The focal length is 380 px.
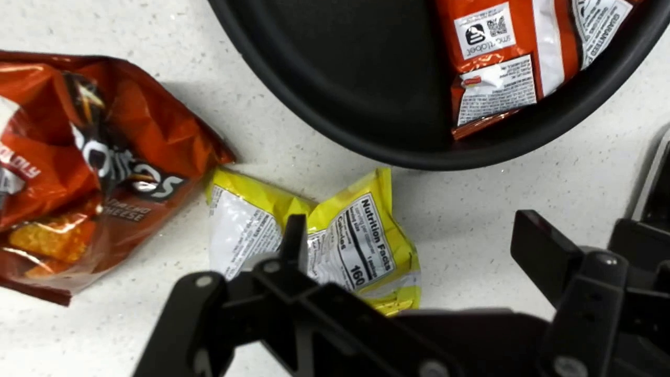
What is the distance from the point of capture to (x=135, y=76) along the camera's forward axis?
178mm

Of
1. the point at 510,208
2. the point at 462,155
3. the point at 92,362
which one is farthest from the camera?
the point at 510,208

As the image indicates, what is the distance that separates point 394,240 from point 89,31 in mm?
198

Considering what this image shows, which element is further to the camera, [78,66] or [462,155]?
[462,155]

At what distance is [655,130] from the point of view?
1.086ft

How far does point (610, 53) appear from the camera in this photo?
230 millimetres

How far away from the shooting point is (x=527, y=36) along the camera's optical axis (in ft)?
0.711

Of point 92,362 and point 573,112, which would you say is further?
point 92,362

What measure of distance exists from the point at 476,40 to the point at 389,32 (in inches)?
2.00

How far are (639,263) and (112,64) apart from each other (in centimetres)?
42.2

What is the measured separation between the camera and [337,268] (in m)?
0.210

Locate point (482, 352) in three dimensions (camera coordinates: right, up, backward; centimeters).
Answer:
(3.0, -3.6, -8.1)

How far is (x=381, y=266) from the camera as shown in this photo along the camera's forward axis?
0.214 meters

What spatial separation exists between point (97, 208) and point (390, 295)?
162mm

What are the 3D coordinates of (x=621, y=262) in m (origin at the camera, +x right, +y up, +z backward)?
(0.081, -0.022, -0.109)

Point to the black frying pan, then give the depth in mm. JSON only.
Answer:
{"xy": [335, 63], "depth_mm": 231}

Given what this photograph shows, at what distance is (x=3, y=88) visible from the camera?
0.155 meters

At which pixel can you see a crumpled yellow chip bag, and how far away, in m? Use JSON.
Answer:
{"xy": [360, 245], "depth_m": 0.211}

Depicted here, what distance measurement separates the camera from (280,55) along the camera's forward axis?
21.3cm
